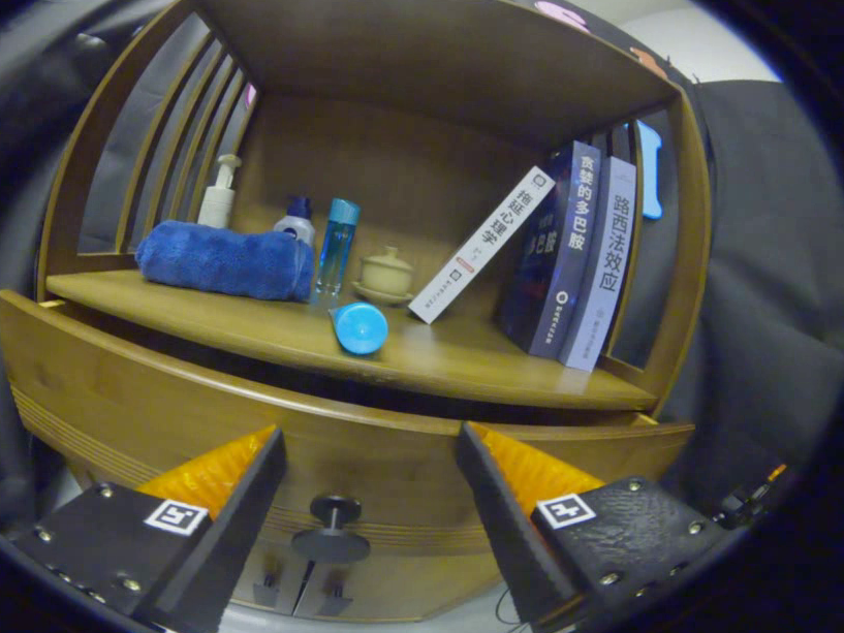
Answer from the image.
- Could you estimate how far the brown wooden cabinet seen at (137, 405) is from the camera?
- Roughly 13.6 cm
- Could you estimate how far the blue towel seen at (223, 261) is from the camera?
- Roughly 27.1 cm
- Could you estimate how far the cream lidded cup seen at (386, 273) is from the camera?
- Roughly 41.6 cm
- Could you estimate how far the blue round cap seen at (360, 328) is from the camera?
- Roughly 20.1 cm
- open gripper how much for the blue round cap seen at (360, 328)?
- Roughly 3.1 cm
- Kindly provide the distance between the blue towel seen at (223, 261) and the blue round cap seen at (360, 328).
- Roughly 15.2 cm
